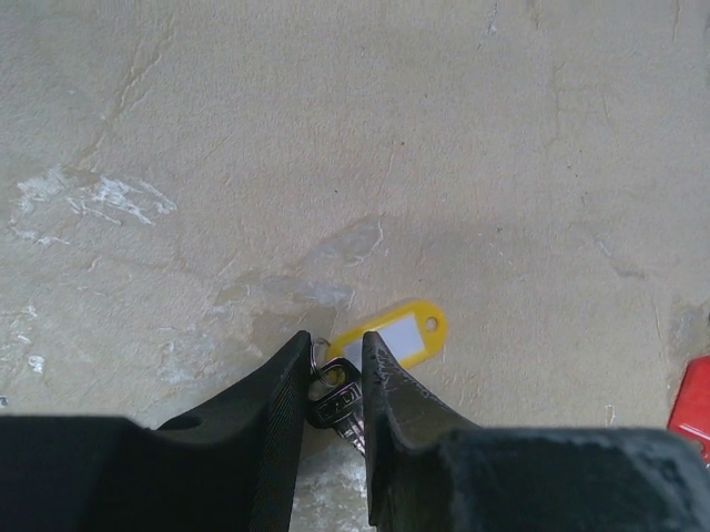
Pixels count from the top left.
[request] Moving your eyes downward from the top of the picture, which do you hit first: the silver key at 336,410 or the yellow tag at 413,329?
[reply] The yellow tag
[request] Suppose the picture is drawn on a screen starting at its top row. Which shows up first, the silver key at 336,410 or the yellow tag at 413,329?
[reply] The yellow tag
